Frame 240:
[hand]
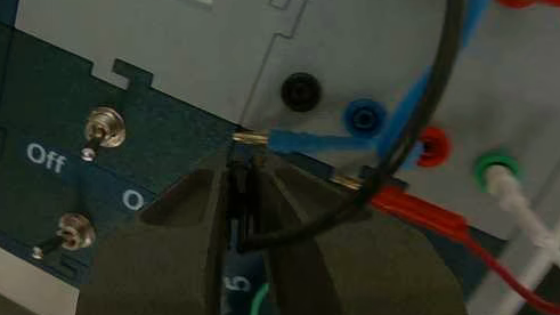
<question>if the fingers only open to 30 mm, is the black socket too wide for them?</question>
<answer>no</answer>
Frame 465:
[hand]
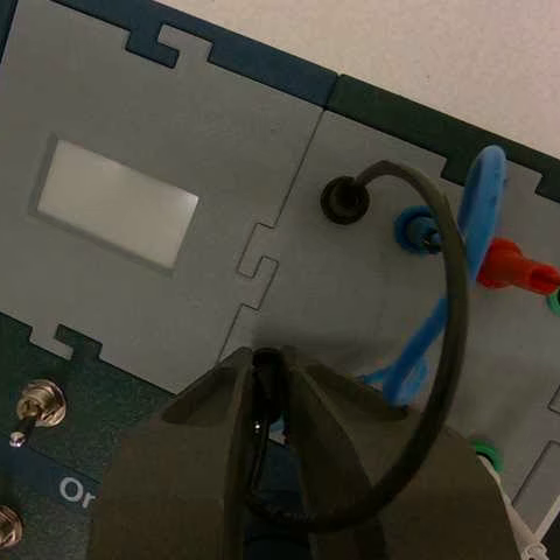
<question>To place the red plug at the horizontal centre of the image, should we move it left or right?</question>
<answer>left</answer>
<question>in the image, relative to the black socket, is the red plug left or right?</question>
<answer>right</answer>
